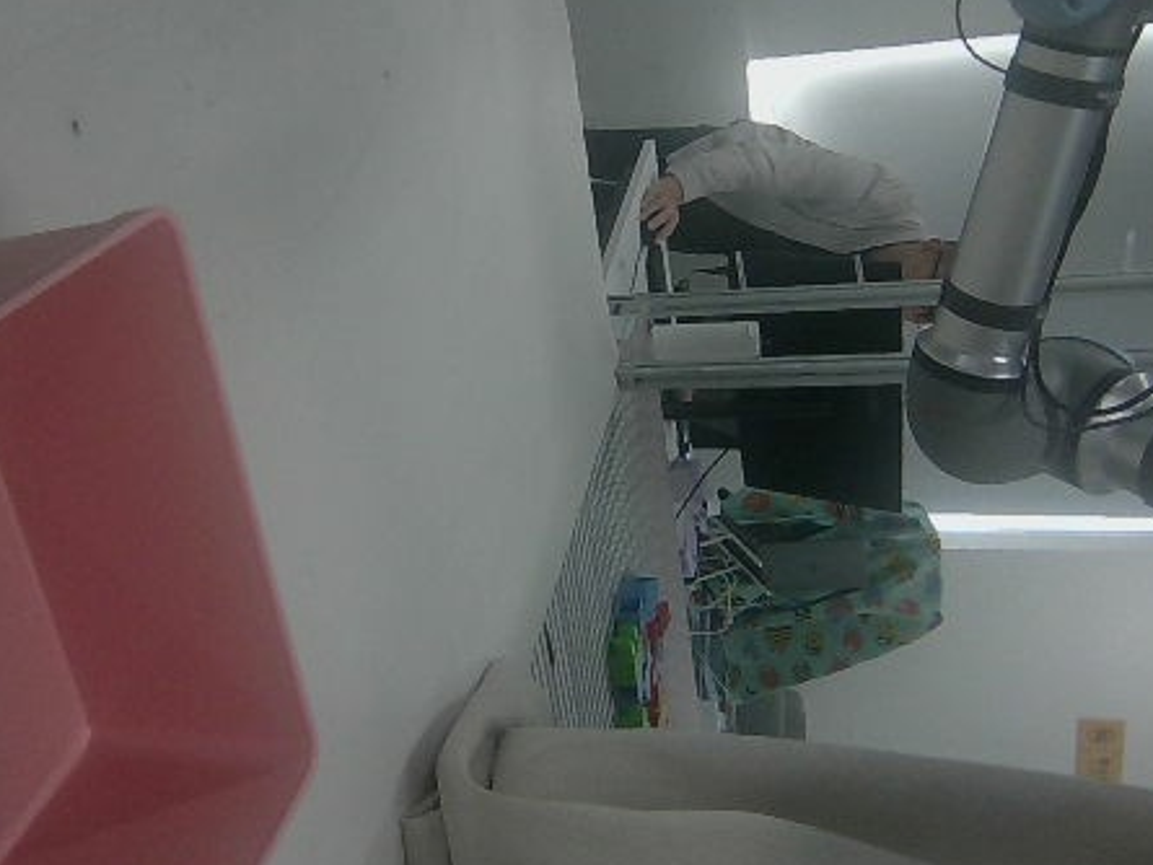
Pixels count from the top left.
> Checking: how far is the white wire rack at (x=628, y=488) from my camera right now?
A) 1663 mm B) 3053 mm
A
